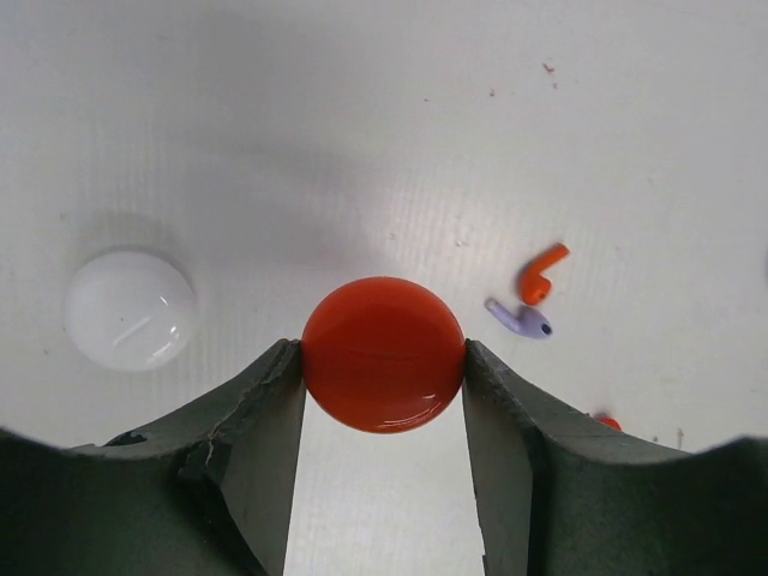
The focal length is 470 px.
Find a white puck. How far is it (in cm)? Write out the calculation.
Position in the image: (130, 310)
Opposite edges: (130, 250), (130, 371)
Apparent size = 371 − 250 = 121 px
Actual size ≈ 5.0 cm
Distance from the camera = focal length × actual size / apparent size = 470 × 5.0 / 121 = 19.4 cm
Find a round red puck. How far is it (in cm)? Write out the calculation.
Position in the image: (382, 354)
Opposite edges: (303, 355), (463, 355)
Apparent size = 463 − 303 = 160 px
Actual size ≈ 4.6 cm
Distance from the camera = focal length × actual size / apparent size = 470 × 4.6 / 160 = 13.5 cm
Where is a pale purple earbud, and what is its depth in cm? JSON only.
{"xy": [520, 319], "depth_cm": 22.8}
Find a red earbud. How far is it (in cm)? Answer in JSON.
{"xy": [537, 271], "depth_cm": 22.1}
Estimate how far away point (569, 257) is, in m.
0.228
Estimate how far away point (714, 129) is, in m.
0.223
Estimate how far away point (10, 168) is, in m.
0.180
